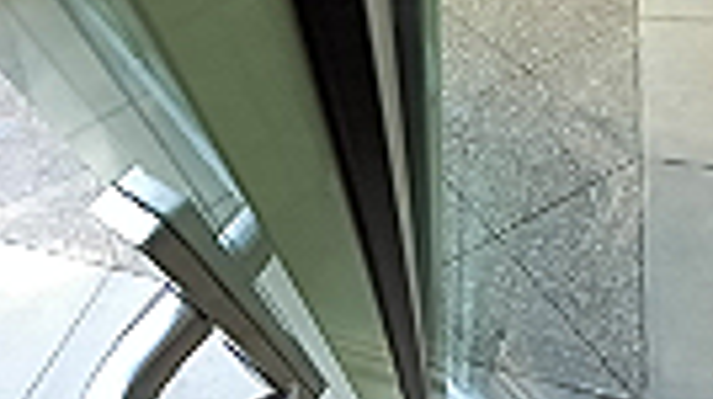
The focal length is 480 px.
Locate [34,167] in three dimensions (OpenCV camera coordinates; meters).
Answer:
(-1.006, -0.102, 1.570)

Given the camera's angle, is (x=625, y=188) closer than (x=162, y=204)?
No

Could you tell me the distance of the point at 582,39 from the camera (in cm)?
139.4

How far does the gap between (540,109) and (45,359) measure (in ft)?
4.59

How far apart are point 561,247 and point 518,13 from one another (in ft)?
2.65

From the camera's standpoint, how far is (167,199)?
20.4 cm

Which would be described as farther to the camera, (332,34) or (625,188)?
(625,188)

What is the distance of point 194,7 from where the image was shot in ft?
0.41

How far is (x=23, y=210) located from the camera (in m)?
1.50

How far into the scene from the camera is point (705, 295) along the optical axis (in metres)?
0.97

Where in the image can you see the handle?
[146,353]

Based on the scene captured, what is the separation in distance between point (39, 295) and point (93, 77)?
137.1 cm

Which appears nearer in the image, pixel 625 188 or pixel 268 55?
pixel 268 55

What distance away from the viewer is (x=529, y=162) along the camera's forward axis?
1227 millimetres

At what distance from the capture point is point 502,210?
3.888ft

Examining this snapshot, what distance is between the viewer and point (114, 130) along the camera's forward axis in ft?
0.68

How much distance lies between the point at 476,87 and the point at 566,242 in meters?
0.53

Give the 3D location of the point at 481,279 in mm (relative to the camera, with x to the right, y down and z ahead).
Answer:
(291, 186, 1106)
